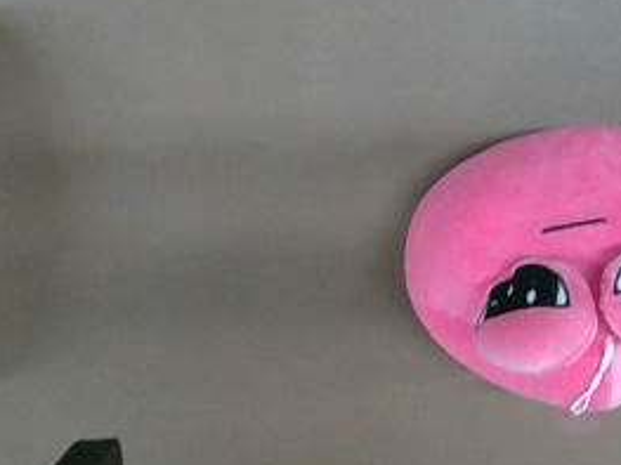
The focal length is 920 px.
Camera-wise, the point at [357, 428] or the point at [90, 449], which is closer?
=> Looks like the point at [90, 449].
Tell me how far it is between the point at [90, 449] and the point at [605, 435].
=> That's roughly 0.513 m.
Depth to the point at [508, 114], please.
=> It's about 0.580 m away.
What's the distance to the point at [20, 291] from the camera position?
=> Somewhere near 0.676 m.
